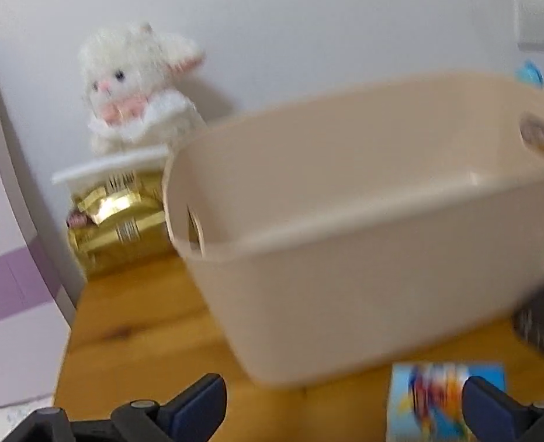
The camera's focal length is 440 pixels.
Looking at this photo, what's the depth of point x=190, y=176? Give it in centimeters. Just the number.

34.1

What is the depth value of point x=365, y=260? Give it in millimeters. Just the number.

200

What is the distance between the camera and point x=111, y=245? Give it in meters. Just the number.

0.417

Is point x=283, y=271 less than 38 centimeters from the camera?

yes

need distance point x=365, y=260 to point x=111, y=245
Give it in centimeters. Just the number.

29.8

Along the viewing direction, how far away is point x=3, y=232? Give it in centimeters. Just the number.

53.5

